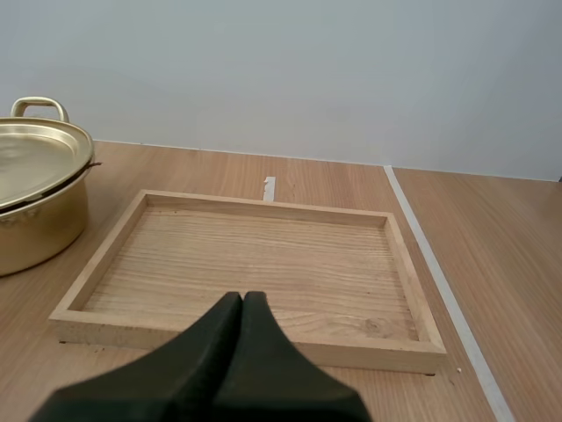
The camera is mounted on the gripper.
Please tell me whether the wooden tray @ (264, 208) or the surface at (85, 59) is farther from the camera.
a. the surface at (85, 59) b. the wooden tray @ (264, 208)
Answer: a
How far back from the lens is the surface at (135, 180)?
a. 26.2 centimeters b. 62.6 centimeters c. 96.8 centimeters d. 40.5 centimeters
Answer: d
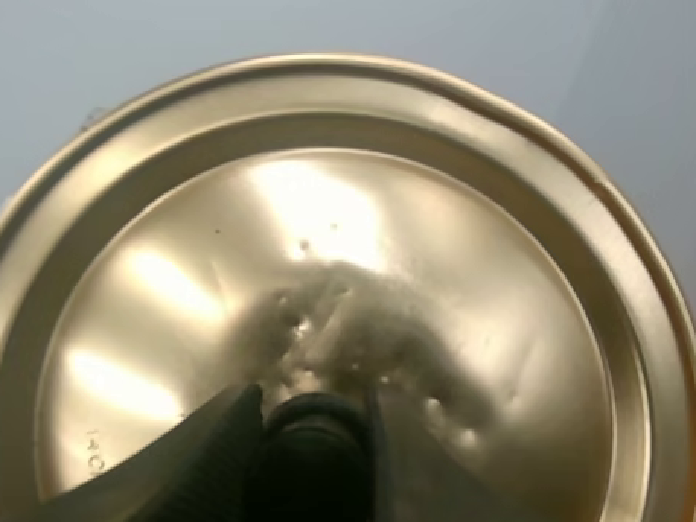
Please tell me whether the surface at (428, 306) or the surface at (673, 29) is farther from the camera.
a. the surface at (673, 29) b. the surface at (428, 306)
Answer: a
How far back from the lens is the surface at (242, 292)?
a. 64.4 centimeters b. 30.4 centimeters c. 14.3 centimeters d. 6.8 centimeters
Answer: c
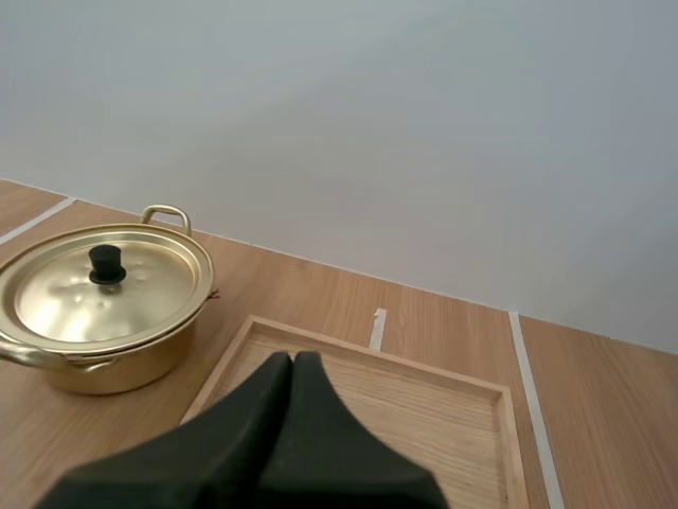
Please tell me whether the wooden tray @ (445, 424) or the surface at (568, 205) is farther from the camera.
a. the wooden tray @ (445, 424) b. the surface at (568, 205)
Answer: b
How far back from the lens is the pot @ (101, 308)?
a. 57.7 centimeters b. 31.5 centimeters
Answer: b
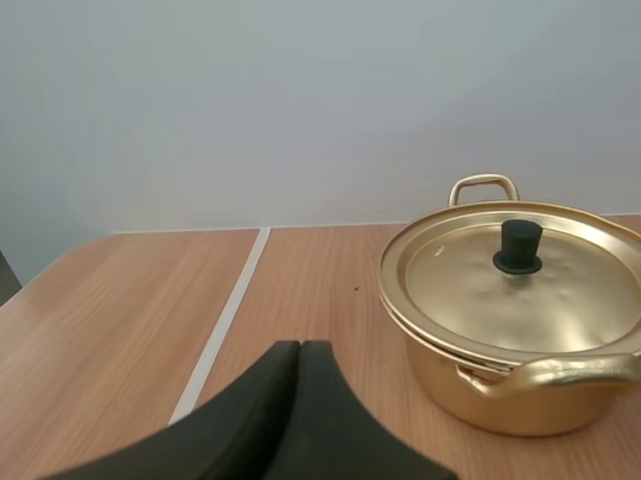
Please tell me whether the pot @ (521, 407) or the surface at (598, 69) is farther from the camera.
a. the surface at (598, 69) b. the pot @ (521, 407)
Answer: a
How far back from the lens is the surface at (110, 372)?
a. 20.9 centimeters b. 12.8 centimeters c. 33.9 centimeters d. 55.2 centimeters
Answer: c
